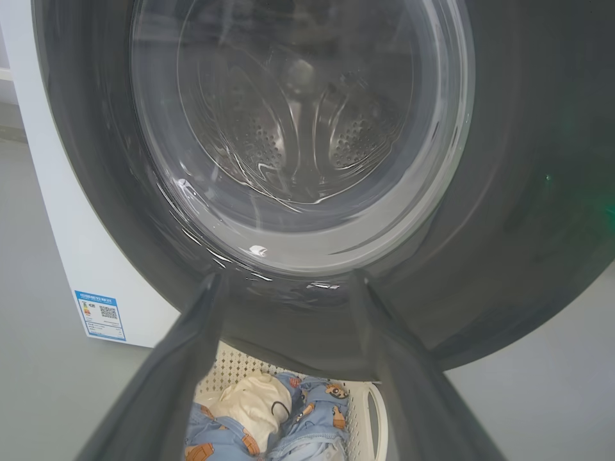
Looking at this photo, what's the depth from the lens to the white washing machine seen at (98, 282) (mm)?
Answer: 458 millimeters
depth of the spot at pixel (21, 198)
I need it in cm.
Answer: 87.6 centimeters
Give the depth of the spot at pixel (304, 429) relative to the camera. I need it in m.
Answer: 0.416 meters
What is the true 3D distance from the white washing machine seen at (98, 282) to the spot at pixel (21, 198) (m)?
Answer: 0.691 meters
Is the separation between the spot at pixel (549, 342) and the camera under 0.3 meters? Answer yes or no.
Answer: no
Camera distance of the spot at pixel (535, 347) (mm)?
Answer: 767 millimeters
